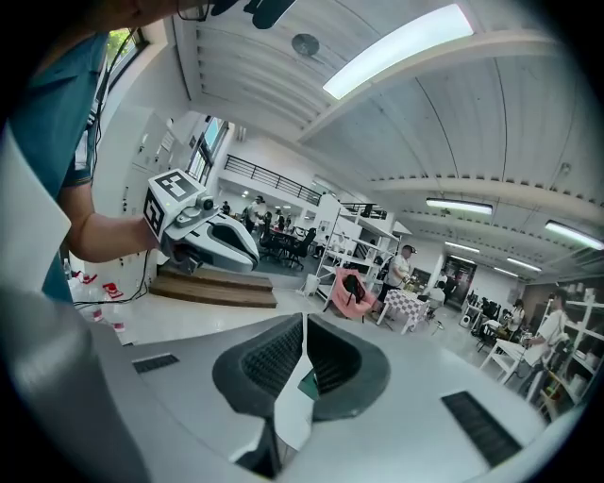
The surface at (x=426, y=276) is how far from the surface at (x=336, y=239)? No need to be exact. About 4.9 m.
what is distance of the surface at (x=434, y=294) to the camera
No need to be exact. About 2.8 m.
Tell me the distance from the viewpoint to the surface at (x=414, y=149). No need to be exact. About 1.6 m.
